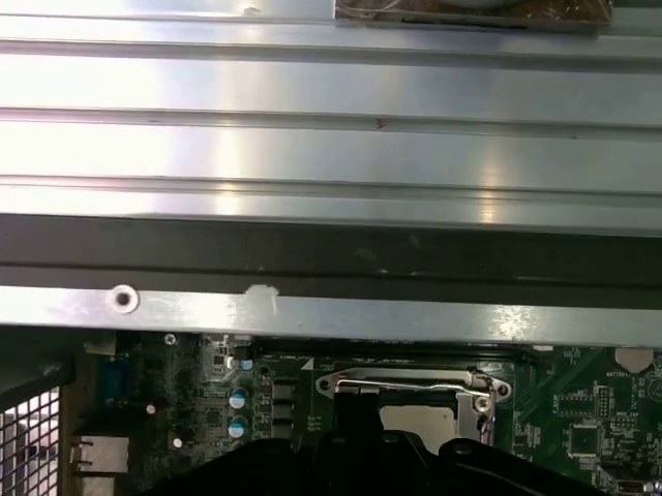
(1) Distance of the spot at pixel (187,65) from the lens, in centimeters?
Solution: 24.1
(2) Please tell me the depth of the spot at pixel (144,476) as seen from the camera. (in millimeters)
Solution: 214
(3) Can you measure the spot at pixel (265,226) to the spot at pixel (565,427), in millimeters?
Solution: 224
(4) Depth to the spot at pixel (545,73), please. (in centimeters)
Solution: 24.0
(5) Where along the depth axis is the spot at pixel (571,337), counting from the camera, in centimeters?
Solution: 6.8
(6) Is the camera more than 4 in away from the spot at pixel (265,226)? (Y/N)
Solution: N.
